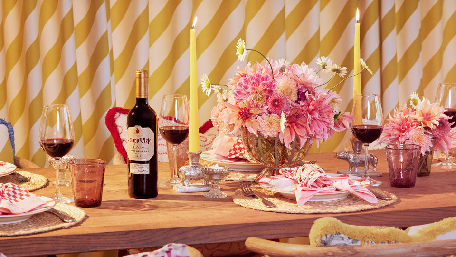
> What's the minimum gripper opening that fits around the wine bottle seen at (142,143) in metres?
0.07
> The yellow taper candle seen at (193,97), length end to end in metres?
0.33
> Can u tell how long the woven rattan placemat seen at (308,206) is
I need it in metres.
0.38
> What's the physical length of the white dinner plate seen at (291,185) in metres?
0.27
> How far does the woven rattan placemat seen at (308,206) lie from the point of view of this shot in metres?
1.73
